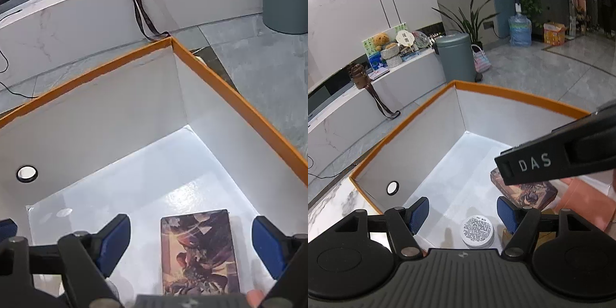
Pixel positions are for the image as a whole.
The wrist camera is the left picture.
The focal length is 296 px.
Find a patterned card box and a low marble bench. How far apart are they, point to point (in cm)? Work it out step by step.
Patterned card box: at (200, 254), depth: about 20.9 cm
Low marble bench: at (79, 17), depth: about 105.8 cm
Offset in the image plane: about 78.6 cm
Depth offset = 105.8 - 20.9 = 84.9 cm
Straight-line distance = sqrt(offset in the image plane^2 + depth offset^2) = sqrt(78.6^2 + 84.9^2) = 115.7 cm
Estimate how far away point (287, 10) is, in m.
1.046
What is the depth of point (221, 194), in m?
0.264
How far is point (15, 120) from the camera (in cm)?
21.1
